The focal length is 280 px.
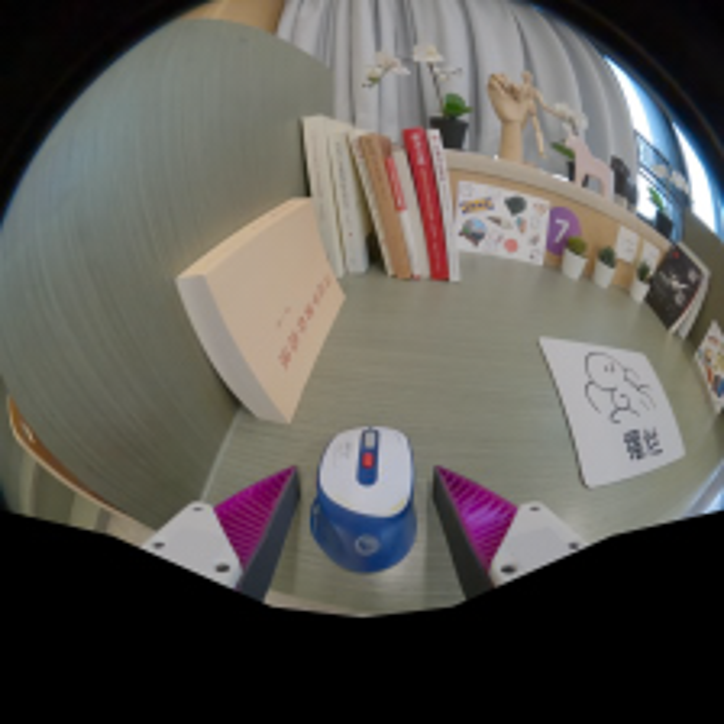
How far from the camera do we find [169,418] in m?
0.160

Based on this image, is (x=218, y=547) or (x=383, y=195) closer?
(x=218, y=547)

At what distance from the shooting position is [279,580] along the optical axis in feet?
0.475

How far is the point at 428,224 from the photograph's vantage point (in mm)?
368

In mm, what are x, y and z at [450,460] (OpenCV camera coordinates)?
(72, 81, 212)

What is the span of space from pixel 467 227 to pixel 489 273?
0.121 m

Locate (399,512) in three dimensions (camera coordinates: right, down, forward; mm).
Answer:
(22, 90, 150)

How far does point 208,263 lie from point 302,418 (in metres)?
0.154

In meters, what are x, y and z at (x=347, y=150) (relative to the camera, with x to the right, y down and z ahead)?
(-0.021, -0.294, 0.312)

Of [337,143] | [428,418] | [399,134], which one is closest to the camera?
[428,418]

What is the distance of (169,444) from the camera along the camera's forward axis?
0.520 ft

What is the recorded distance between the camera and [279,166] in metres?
0.255

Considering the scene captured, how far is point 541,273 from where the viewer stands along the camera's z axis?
47.3 cm

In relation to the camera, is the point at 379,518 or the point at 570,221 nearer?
the point at 379,518

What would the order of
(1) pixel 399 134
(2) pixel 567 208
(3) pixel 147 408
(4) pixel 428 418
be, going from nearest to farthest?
(3) pixel 147 408
(4) pixel 428 418
(2) pixel 567 208
(1) pixel 399 134

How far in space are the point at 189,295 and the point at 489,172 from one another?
55.6 centimetres

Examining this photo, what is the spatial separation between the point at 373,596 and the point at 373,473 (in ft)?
0.298

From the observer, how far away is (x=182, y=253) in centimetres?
15.4

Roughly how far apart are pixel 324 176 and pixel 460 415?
34.5cm

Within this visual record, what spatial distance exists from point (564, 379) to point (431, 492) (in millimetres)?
208

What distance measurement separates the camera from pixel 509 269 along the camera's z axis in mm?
472

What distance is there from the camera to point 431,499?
189 millimetres

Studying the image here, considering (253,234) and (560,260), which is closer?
(253,234)
